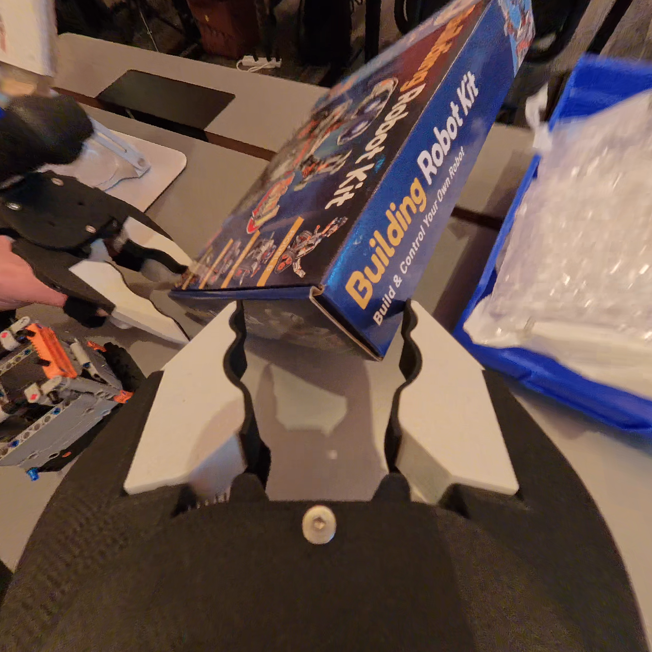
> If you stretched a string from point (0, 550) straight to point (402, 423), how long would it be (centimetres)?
37.8 cm
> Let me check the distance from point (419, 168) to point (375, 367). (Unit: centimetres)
18.2 cm
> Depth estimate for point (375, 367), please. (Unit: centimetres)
27.7 cm
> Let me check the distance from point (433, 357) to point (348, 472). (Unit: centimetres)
18.9 cm
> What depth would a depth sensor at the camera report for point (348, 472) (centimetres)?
24.3 cm
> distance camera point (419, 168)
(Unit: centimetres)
13.6 cm
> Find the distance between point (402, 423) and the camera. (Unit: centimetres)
7.2 cm
